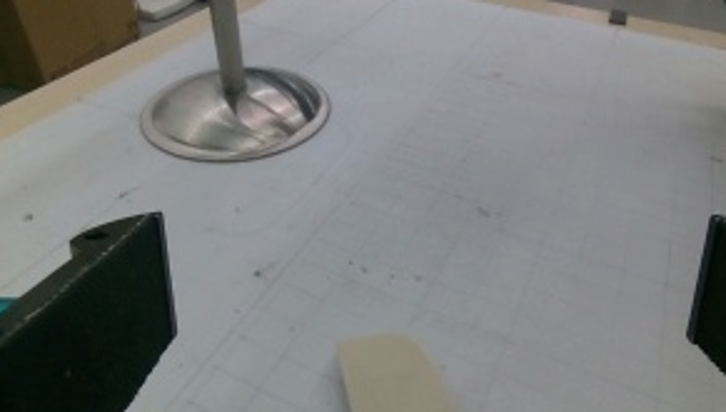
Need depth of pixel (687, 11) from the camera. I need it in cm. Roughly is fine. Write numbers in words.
Two hundred forty-one centimetres

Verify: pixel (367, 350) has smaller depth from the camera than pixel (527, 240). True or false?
True

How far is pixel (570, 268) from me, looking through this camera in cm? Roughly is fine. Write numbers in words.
Thirty-one centimetres

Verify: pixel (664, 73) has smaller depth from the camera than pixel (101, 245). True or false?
False

